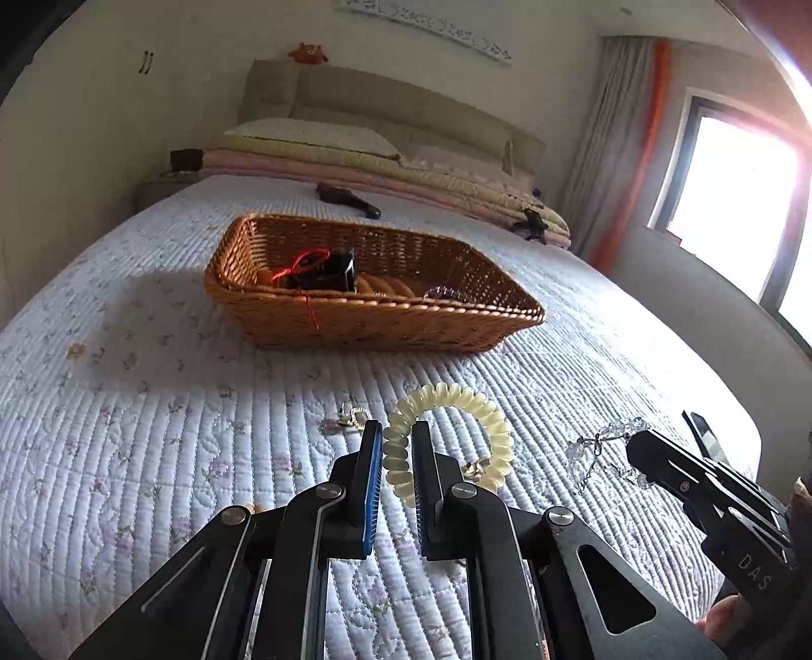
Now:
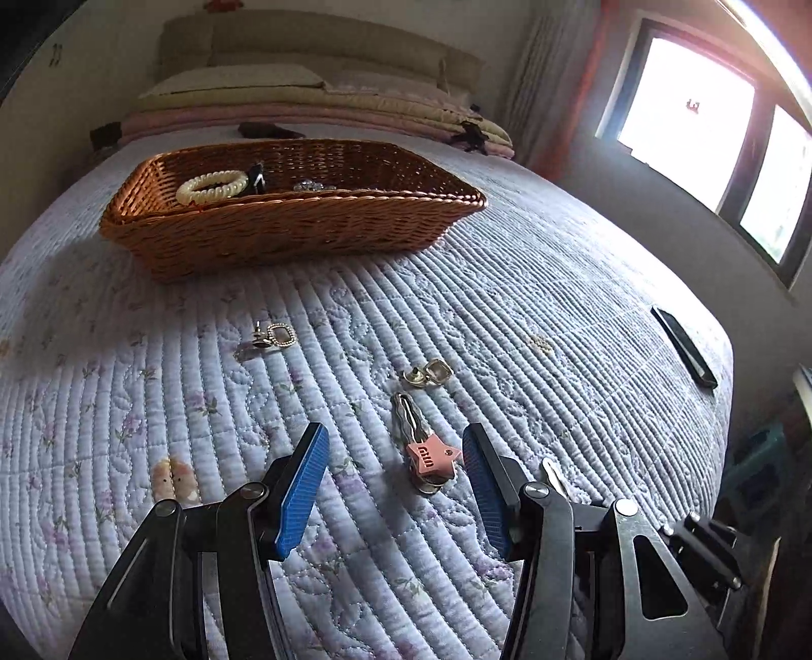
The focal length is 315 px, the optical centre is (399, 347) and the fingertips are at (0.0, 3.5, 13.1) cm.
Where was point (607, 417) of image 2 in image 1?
[622, 515]
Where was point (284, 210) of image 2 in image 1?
[378, 312]
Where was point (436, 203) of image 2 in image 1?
[503, 318]
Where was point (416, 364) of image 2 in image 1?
[470, 459]
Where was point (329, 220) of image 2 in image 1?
[412, 323]
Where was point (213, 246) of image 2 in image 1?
[308, 328]
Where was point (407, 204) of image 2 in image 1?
[480, 318]
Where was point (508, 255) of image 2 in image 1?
[557, 360]
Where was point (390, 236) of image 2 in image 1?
[459, 339]
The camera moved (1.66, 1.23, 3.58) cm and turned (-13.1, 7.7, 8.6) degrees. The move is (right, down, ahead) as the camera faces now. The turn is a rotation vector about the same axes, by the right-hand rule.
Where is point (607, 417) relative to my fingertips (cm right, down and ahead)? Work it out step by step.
In image 1: (622, 515)
Lens distortion: too large to triangulate
Depth ≈ 18.1 cm
Right of the camera ≈ 14.6 cm
Down from the camera ≈ 4.9 cm
Offset = (right, down, depth) - fingertips = (14.6, 4.9, 18.1) - (0.0, 3.5, 13.1) = (14.6, 1.4, 5.0) cm
Between the fingers? no
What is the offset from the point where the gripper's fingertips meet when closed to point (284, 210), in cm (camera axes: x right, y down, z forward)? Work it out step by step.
In image 1: (378, 312)
Lens distortion: too large to triangulate
Depth ≈ 15.4 cm
Right of the camera ≈ -6.4 cm
Down from the camera ≈ -7.6 cm
Offset = (right, down, depth) - fingertips = (-6.4, -7.6, 15.4) - (0.0, 3.5, 13.1) = (-6.4, -11.1, 2.3) cm
Between the fingers? no
